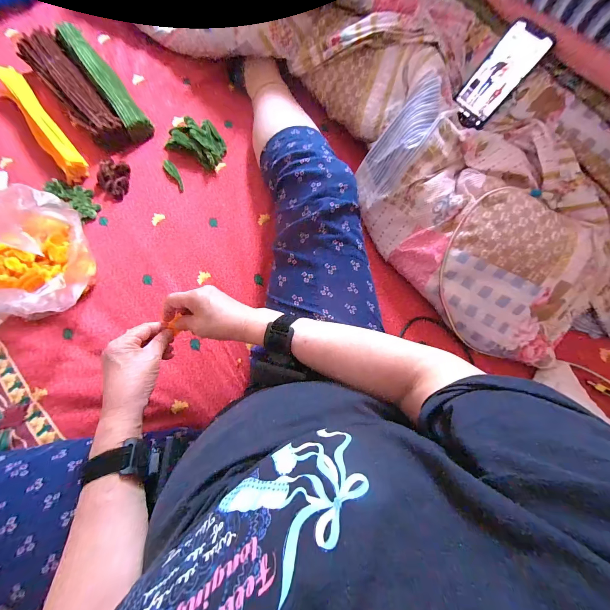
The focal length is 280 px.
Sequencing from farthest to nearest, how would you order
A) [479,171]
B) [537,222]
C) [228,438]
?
[479,171] > [537,222] > [228,438]

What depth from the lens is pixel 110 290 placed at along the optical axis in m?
0.51

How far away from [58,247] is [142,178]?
7.79 inches

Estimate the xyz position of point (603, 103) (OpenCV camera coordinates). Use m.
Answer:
(0.445, -0.300, 0.417)

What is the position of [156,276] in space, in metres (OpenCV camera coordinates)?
(-0.275, -0.053, 0.518)

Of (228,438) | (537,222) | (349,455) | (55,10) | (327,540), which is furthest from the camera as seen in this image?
(55,10)

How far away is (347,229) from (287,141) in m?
0.19

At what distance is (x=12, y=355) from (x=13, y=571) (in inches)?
12.45

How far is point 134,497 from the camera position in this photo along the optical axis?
0.969 feet

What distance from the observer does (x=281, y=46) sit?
0.53 m

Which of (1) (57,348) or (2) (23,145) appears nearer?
(1) (57,348)

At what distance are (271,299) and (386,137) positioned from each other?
1.125 ft

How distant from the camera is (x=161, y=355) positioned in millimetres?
374

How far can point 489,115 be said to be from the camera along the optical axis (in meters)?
0.48

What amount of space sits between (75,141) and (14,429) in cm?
53.6

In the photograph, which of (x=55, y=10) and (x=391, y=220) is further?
(x=55, y=10)

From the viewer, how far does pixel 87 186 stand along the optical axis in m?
0.54

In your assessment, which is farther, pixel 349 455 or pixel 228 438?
pixel 228 438

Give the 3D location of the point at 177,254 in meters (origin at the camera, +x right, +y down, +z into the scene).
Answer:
(-0.239, -0.095, 0.525)

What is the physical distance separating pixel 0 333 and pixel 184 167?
437 mm

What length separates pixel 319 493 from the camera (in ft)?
0.56

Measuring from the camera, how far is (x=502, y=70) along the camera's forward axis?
1.509 ft

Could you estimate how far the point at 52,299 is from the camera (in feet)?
1.36
